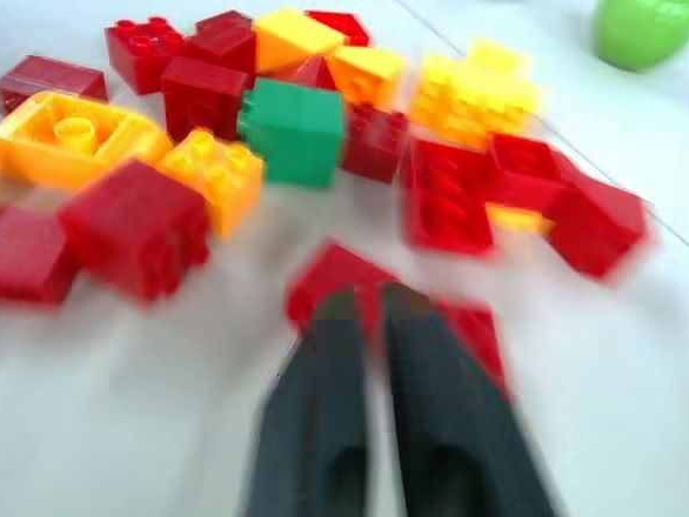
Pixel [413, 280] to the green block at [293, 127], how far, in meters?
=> 0.075
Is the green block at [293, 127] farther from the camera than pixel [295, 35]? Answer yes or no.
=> no
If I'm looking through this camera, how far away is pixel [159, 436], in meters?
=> 0.126
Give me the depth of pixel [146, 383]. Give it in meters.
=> 0.134
